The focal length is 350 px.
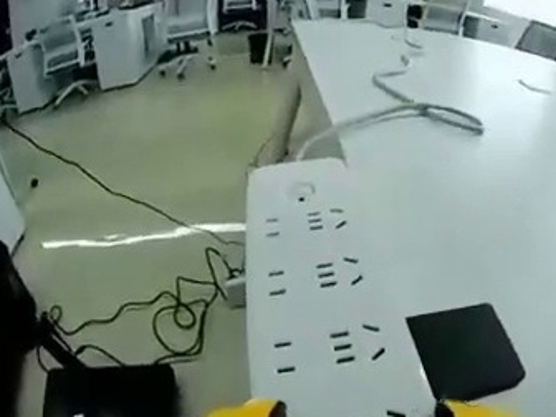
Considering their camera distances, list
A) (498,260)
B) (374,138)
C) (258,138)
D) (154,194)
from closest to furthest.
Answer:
(498,260)
(374,138)
(154,194)
(258,138)

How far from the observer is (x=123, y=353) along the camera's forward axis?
938 millimetres

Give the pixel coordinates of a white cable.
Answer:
(409,108)

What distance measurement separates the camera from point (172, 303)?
108.3cm

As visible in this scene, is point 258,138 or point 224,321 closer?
point 224,321

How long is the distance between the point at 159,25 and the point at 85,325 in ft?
9.866

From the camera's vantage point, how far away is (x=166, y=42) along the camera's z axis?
2.987m

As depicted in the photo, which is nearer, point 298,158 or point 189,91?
point 298,158

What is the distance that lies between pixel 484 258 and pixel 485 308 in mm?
43

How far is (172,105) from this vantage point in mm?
2536

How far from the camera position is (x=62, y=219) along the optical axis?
1.491 meters

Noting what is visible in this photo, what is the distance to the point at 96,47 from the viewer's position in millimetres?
2775

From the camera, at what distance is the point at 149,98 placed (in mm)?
2740

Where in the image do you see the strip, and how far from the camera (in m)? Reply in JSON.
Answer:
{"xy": [331, 340], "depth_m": 0.142}

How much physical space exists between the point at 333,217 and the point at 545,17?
4239 millimetres

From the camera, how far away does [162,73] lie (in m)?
3.328

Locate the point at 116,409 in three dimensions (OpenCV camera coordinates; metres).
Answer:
(-0.456, 0.496, 0.732)

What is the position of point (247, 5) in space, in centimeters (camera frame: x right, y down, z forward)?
(-61.7, -305.7, 464.3)

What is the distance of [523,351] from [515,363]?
0.037 ft
